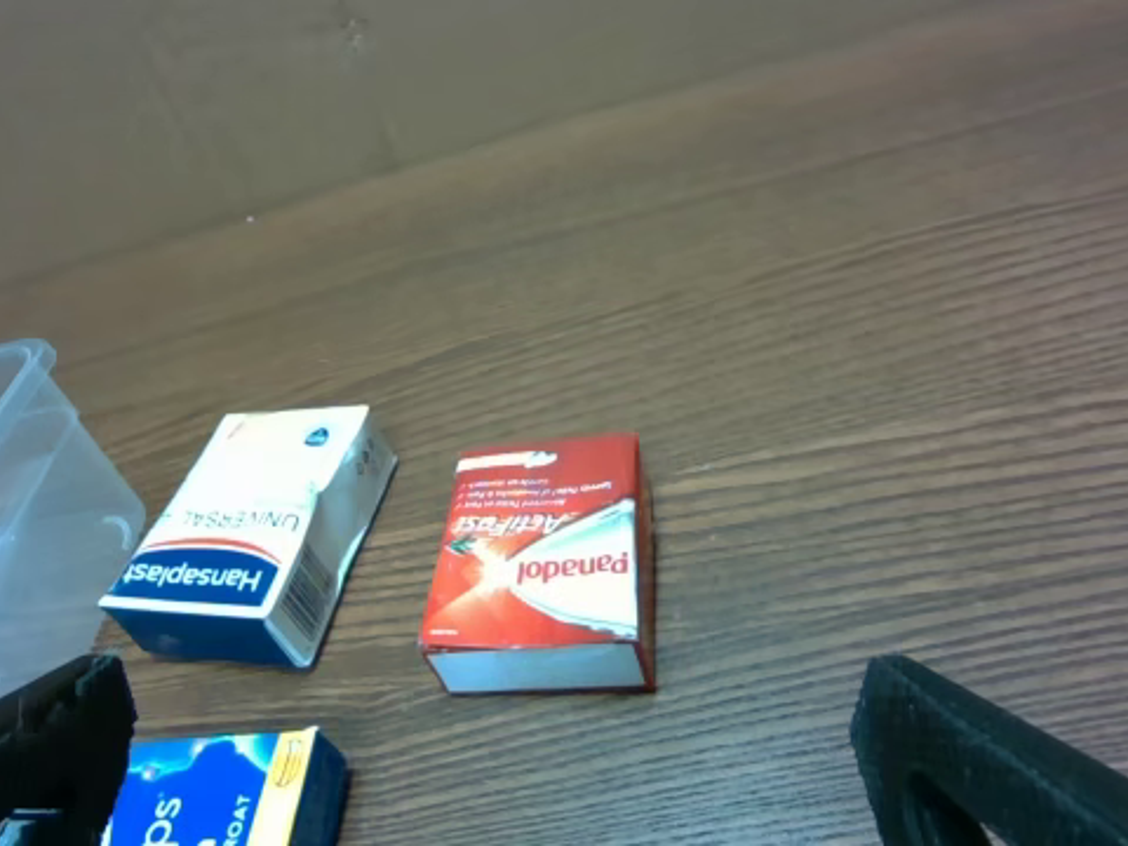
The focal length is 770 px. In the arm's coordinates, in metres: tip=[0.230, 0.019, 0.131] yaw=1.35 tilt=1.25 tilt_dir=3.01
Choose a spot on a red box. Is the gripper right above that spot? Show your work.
Red box: at (539, 623)
Going straight down, the gripper lands: below the picture
Error right in the picture ≈ -0.014 m
Error up in the picture ≈ 0.083 m
Picture right, in the arm's axes = (cos(yaw), sin(yaw)) = (cos(1.35), sin(1.35)) = (0.219, 0.976)
Picture up, in the arm's axes = (-sin(yaw), cos(yaw)) = (-0.976, 0.219)
Move = error right * picture right + error up * picture up = -0.014 * (0.219, 0.976) + 0.083 * (-0.976, 0.219) = (-0.084, 0.005) m
New position = tip + move = (0.230, 0.019) + (-0.084, 0.005) = (0.146, 0.024) m
Length of the move = sqrt((-0.084)^2 + 0.005^2) = 0.084 m
Lined up (within 0.02 m)? 0.084 >= 0.02, so no
